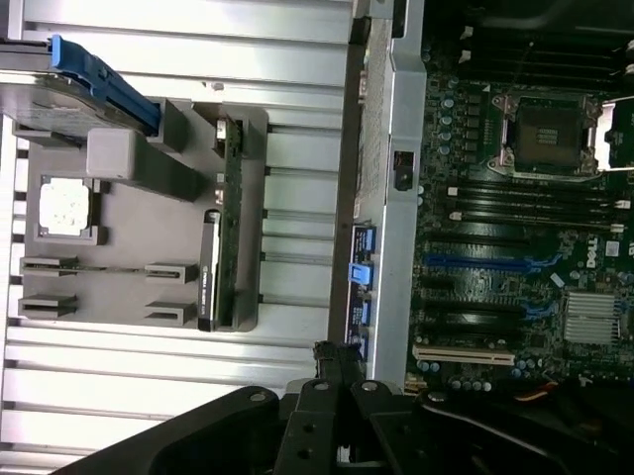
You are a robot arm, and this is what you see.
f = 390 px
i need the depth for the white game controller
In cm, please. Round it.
Not visible
Estimate how far from the lens the holder block at (149,246) is. In cm, please. Round it.
Around 36 centimeters
Where in the image can you see the gpu?
(223,232)
Does point (128,341) fall at a range of less than 51 centimeters from the camera? Yes or no?
Yes
What's the additional depth of point (460,280) compared with point (49,63), in cm? Round it.
Around 14 centimeters
